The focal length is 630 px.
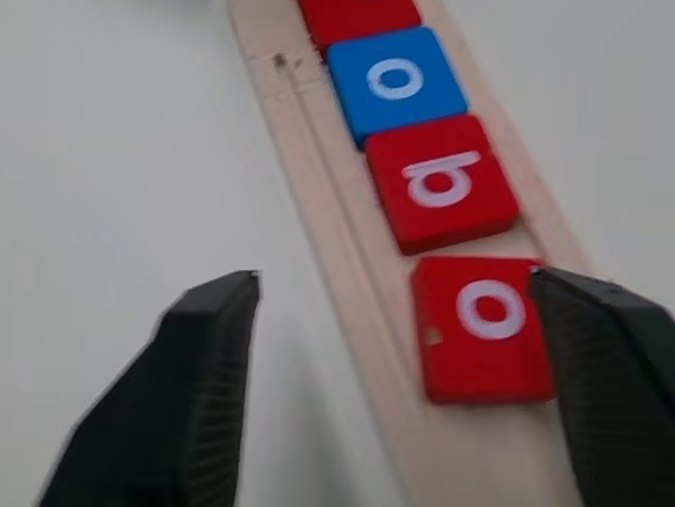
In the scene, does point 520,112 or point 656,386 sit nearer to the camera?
point 656,386

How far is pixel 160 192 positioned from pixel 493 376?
9.3 cm

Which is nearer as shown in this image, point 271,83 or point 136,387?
point 136,387

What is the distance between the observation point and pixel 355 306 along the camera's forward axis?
0.139 metres

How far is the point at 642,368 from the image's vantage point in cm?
7.1

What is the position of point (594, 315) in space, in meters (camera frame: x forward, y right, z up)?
(0.081, 0.033, -0.008)

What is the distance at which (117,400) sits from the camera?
69mm

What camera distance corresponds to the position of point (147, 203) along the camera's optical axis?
16.0cm

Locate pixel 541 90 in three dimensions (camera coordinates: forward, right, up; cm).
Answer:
(17.5, 5.7, 4.6)

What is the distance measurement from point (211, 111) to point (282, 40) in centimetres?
2.7

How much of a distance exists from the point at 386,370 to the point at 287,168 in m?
0.055

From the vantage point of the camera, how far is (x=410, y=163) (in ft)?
0.482

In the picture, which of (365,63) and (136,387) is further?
(365,63)

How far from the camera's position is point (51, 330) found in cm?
14.5

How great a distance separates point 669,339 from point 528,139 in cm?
10.4

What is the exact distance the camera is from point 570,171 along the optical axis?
0.164 m

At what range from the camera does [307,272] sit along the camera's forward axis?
5.99 inches

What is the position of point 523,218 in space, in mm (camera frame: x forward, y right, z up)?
(147, 43, 8)

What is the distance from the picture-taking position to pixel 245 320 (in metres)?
0.098

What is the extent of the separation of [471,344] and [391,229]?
1.26 inches

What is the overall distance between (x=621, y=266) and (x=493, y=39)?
7.5cm
